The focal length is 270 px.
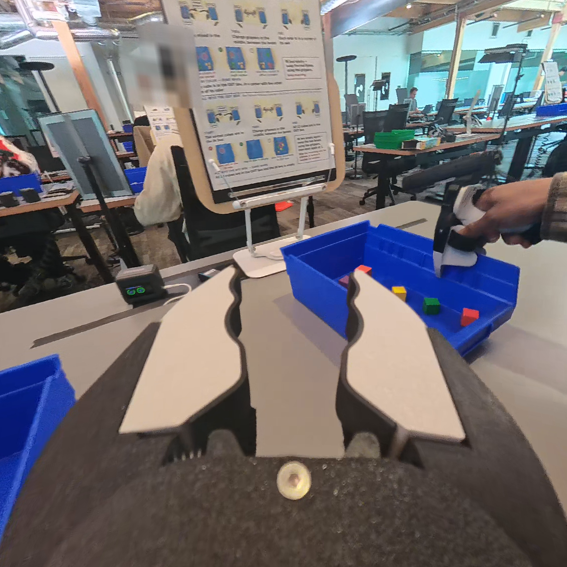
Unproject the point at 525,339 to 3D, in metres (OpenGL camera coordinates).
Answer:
(0.347, -0.081, -0.372)

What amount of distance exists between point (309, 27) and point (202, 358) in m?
0.676

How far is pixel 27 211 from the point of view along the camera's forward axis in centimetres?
143.3

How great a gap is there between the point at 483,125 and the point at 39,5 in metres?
6.282

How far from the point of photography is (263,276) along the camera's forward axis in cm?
60.7

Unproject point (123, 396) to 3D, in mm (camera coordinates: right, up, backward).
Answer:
(-39, -28, -68)

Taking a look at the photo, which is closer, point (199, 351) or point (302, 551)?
point (302, 551)

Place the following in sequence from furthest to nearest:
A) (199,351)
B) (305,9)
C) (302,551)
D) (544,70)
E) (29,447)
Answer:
(544,70) > (305,9) > (29,447) > (199,351) > (302,551)

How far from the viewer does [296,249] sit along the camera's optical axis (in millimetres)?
487

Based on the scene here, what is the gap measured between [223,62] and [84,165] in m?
0.921

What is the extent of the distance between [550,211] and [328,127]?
0.438 m

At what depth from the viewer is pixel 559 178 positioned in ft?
0.954

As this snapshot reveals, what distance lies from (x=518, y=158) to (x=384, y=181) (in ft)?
7.345

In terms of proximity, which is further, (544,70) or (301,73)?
(544,70)

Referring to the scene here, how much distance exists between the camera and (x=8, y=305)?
7.234 feet

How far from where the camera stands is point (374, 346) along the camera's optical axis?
8.1 centimetres

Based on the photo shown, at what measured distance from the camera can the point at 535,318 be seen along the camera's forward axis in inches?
15.96

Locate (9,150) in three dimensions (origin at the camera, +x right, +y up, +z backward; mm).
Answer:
(-1807, 872, -1945)

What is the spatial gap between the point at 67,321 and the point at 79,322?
32 mm

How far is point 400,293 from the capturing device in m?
0.460

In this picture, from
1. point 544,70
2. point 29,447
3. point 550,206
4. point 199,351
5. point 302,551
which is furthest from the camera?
point 544,70

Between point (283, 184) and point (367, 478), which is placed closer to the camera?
point (367, 478)

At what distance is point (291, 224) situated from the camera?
3152mm
